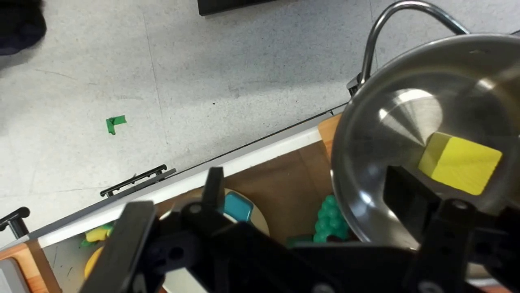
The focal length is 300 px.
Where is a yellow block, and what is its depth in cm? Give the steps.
Location: (463, 162)
Edge pixels: (450, 186), (467, 139)
Apparent size = √((467 - 450)² + (186 - 139)²) = 50 px
Physical size ≈ 3.4 cm
Depth = focal length × physical size / apparent size = 300 × 3.4 / 50 = 20.4 cm
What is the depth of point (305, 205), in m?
0.365
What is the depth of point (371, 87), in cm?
19.6
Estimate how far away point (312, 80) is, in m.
0.806
